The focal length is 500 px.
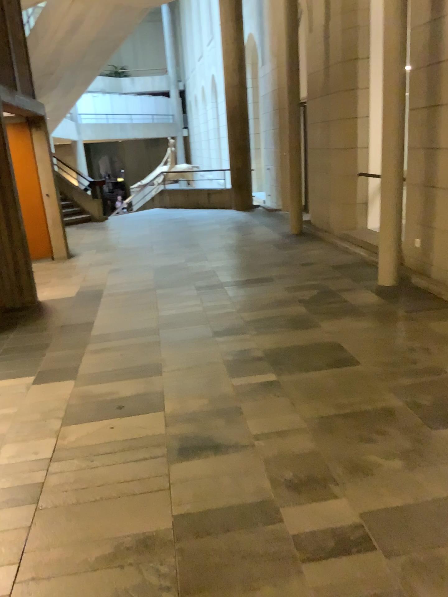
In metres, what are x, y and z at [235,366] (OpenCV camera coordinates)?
(0.09, 0.52, 3.51)

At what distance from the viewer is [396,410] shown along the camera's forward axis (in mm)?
2797

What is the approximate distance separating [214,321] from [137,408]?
149 centimetres

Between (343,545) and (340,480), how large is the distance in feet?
1.26

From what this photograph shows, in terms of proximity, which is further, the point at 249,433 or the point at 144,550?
the point at 249,433

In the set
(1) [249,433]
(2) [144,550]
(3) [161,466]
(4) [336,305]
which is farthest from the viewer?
(4) [336,305]

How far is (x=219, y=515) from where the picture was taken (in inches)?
83.0

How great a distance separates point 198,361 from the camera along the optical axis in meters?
3.64

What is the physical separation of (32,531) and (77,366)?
5.67 feet

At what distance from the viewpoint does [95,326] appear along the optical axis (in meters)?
4.56

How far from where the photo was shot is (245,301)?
16.0 feet

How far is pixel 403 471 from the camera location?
7.51 feet

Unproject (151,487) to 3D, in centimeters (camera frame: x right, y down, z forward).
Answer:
(-33, 91, 232)

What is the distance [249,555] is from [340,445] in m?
0.82

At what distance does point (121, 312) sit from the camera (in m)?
4.86

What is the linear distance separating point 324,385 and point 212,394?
71 centimetres

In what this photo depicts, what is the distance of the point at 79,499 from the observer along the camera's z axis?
2271mm

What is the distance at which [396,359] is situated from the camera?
3434 mm

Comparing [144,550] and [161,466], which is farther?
[161,466]

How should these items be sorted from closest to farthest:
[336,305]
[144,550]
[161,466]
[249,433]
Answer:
[144,550] → [161,466] → [249,433] → [336,305]

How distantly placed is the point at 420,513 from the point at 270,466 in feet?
2.23

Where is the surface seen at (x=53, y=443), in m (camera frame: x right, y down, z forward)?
(-0.93, 0.83, 2.73)
